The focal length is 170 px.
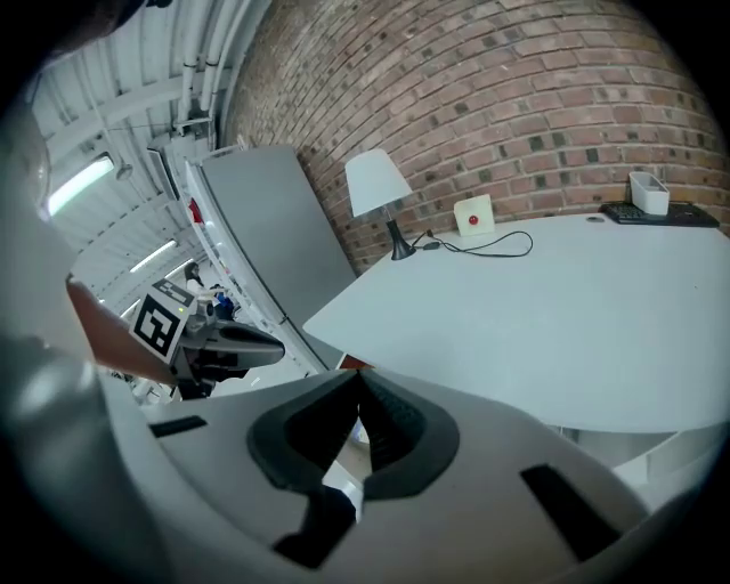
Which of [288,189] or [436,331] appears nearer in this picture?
[436,331]

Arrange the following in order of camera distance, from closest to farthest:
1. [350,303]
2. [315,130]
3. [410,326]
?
[410,326]
[350,303]
[315,130]

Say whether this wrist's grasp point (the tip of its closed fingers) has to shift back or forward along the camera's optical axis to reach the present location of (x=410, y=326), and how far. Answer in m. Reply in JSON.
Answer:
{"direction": "forward", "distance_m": 0.187}

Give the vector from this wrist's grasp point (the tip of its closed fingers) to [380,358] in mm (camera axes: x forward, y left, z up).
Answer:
(153, -33, -61)

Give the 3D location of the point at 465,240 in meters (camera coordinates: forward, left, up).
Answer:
(0.494, -0.324, 0.148)

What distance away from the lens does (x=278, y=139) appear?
0.862 m

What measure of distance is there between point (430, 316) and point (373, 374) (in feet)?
0.738

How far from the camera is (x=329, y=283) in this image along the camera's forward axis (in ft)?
3.103

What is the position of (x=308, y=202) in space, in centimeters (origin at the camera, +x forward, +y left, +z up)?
(86.4, 30.3, 45.9)

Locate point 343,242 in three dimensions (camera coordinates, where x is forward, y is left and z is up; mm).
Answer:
(1088, 130, 285)

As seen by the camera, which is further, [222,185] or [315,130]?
[315,130]

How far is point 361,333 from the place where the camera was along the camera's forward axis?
1.113ft

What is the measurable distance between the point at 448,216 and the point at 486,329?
1.780ft

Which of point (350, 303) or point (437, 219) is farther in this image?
point (437, 219)

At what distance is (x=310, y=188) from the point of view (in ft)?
2.862

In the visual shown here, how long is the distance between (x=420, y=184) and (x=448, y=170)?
123 millimetres

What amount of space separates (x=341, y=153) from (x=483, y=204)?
2.200ft

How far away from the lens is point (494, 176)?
425 millimetres

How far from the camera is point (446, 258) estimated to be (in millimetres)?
454

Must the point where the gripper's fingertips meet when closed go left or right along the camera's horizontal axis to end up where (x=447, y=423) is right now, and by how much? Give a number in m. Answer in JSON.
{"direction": "right", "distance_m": 0.037}

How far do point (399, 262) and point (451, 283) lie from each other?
249mm

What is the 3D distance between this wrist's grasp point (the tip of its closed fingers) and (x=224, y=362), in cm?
17.1

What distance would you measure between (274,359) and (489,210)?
63.9 cm

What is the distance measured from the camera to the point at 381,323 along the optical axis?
0.340m

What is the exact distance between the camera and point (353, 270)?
107.1 centimetres

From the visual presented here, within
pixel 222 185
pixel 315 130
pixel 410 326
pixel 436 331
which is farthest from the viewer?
pixel 315 130

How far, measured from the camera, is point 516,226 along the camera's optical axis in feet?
1.379
